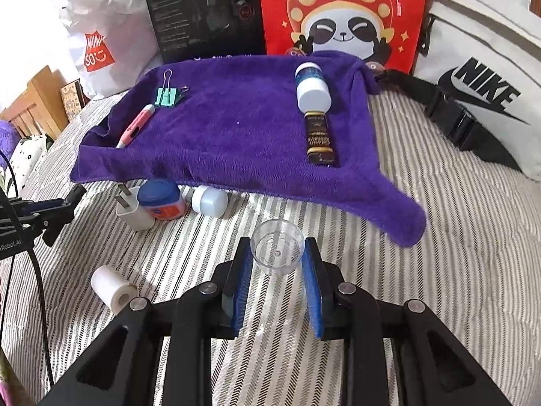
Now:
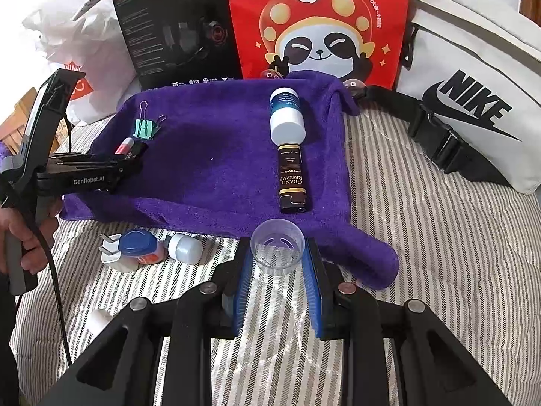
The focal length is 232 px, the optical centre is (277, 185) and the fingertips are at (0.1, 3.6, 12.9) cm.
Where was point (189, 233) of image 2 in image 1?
[215, 185]
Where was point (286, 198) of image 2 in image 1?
[315, 156]
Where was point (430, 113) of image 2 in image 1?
[446, 94]
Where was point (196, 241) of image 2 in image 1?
[222, 192]
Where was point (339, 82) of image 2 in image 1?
[362, 62]
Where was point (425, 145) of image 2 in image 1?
[441, 125]
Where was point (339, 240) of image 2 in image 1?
[371, 192]
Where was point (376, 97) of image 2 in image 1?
[395, 79]
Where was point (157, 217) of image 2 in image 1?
[182, 169]
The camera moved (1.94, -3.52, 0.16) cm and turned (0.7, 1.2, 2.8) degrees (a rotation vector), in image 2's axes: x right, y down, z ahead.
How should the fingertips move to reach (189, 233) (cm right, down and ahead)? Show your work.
In image 1: (215, 185)
Lens distortion: small
Without the rotation = (215, 185) rotated by (-0.7, -1.2, -2.8) degrees = (210, 191)
Disparity in y = 191 − 233 = -42 px
Pixels from centre = 191 − 185 = 6 px
Depth = (focal length × move down − pixels from centre × move ahead) ÷ disparity = (232 × (-3.52) − 6 × 0.16) ÷ (-42) = (-816.64 − 0.96) ÷ (-42) = -817.6 ÷ (-42) = 19.5 cm
Right of the camera ≈ -8.0 cm
Down from the camera ≈ 4.3 cm
Offset = (right, down, depth) − fingertips = (-8.0, 4.3, 19.5) − (0.1, 3.6, 12.9) = (-8.1, 0.7, 6.6) cm
Between the fingers? no
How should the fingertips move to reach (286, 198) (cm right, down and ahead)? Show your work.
In image 1: (315, 156)
Lens distortion: small
Without the rotation = (315, 156) rotated by (-0.7, -1.2, -2.8) degrees = (309, 157)
Disparity in y = 157 − 198 = -41 px
Pixels from centre = 157 − 185 = -28 px
Depth = (focal length × move down − pixels from centre × move ahead) ÷ disparity = (232 × (-3.52) − (-28) × 0.16) ÷ (-41) = (-816.64 − (-4.48)) ÷ (-41) = -812.16 ÷ (-41) = 19.8 cm
Right of the camera = (x − centre x) × depth ÷ focal length = (286 − 277) × 19.8 ÷ 232 = 0.8 cm
Down from the camera = (y − centre y) × depth ÷ focal length = (198 − 185) × 19.8 ÷ 232 = 1.1 cm
Offset = (right, down, depth) − fingertips = (0.8, 1.1, 19.8) − (0.1, 3.6, 12.9) = (0.7, -2.5, 6.9) cm
Between the fingers? no
